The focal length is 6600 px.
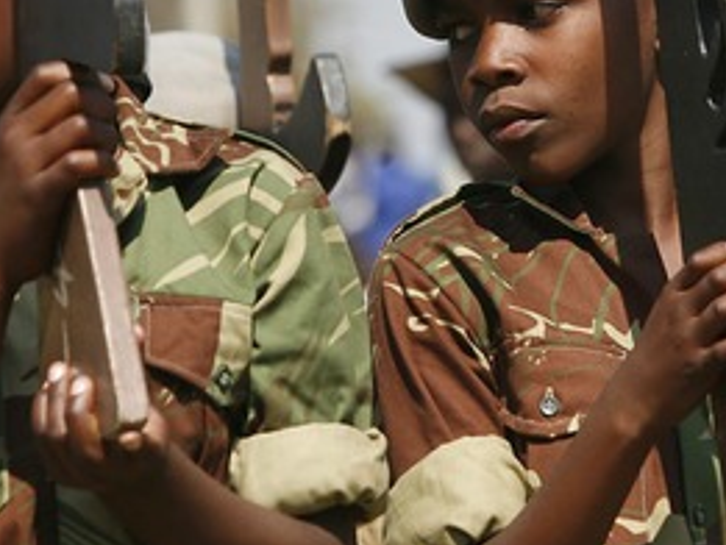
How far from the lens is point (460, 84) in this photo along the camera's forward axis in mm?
9333

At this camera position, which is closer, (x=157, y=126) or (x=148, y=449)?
(x=148, y=449)

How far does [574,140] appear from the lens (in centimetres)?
915

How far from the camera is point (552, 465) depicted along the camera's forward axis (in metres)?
8.77

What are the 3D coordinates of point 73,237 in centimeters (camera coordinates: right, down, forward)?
(-34, -4, 773)

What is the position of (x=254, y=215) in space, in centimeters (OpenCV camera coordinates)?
(-14, -8, 879)

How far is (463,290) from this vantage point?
9.13 meters

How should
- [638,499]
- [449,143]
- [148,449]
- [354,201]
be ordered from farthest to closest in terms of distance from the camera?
[354,201], [449,143], [638,499], [148,449]

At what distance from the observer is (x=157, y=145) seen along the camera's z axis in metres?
8.84

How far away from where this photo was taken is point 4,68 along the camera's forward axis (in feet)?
28.0

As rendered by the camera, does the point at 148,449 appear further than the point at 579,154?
No

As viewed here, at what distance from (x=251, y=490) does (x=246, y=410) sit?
23 centimetres

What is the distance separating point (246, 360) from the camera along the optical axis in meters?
8.57

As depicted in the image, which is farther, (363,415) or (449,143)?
(449,143)

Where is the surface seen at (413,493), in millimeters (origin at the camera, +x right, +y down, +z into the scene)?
(67, 294, 8787)

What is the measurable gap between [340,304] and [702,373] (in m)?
0.72

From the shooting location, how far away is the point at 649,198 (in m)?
9.37

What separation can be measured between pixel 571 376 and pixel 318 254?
16.4 inches

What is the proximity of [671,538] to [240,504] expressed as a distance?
92 cm

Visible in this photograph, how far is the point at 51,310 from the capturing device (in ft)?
25.9

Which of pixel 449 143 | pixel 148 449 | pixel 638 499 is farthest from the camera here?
pixel 449 143

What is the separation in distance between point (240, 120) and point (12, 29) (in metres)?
4.38

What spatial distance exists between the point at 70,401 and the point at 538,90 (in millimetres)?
1690
